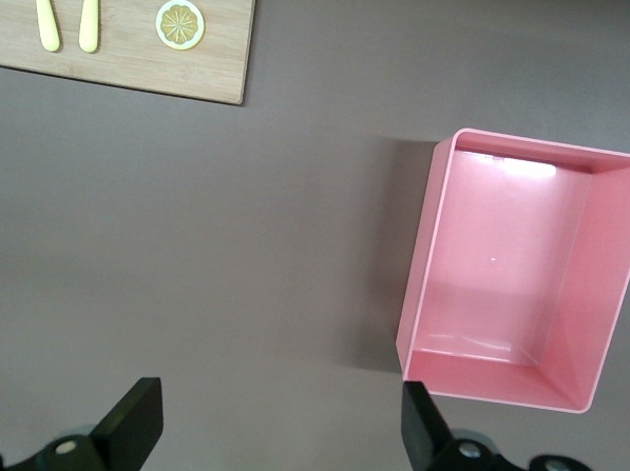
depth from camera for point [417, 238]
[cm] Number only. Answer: 55.9
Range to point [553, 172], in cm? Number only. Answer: 55.2
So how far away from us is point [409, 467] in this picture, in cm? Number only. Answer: 63.5
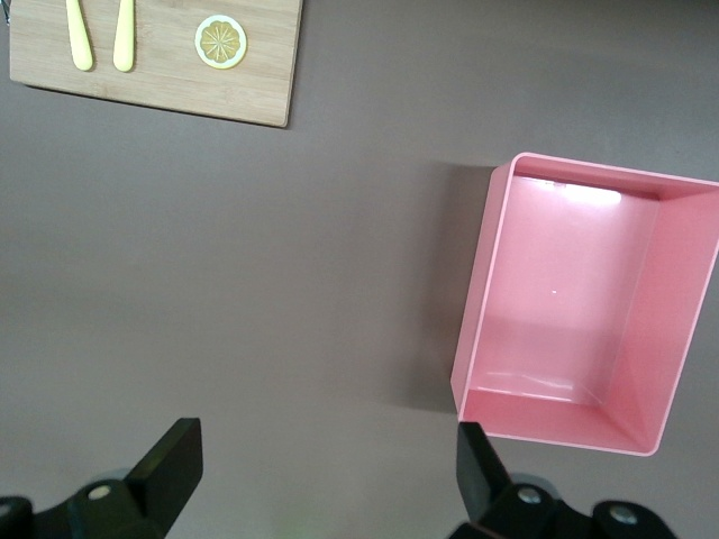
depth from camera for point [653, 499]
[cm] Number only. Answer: 63.2
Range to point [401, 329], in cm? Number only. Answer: 58.5
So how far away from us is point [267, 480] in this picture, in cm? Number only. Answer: 63.0
